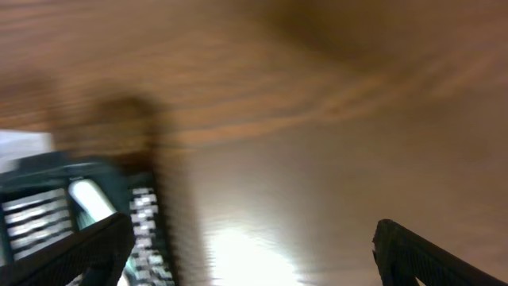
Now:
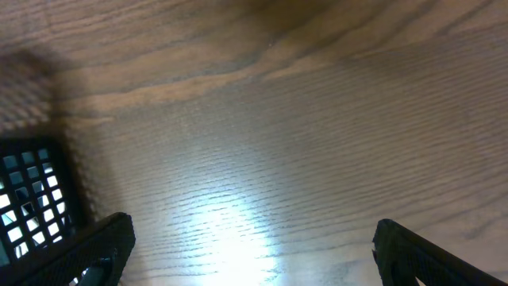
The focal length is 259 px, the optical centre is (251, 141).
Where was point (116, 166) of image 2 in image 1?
[195, 188]
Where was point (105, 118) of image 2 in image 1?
[189, 149]
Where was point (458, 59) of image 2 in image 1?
[475, 109]
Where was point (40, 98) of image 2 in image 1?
[139, 132]
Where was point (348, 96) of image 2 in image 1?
[387, 136]
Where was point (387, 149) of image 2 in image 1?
[420, 179]
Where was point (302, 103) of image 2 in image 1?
[349, 141]
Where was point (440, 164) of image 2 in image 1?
[467, 193]
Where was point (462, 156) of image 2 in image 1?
[485, 186]
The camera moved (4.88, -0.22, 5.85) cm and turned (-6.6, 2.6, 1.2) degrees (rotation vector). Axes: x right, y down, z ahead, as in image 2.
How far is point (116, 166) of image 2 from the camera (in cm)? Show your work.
Match in image 1: (195, 188)
Lens distortion: small
With the camera's turn undone = (195, 188) rotated by (6.6, -2.6, -1.2) degrees = (184, 159)
Disparity in x = 184 − 116 = 68 px
Pixels from centre = 184 − 251 = -67 px
Depth = (focal length × move right − pixels from centre × move ahead) / disparity = (259 × 4.88 − (-67) × 5.85) / 68 = (1263.92 − (-391.95)) / 68 = 1655.87 / 68 = 24.4 cm
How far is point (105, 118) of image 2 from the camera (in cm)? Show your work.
Match in image 1: (189, 149)
Lens distortion: small
With the camera's turn undone = (189, 149) rotated by (6.6, -2.6, -1.2) degrees = (176, 120)
Disparity in x = 176 − 105 = 71 px
Pixels from centre = 176 − 251 = -75 px
Depth = (focal length × move right − pixels from centre × move ahead) / disparity = (259 × 4.88 − (-75) × 5.85) / 71 = (1263.92 − (-438.75)) / 71 = 1702.67 / 71 = 24.0 cm
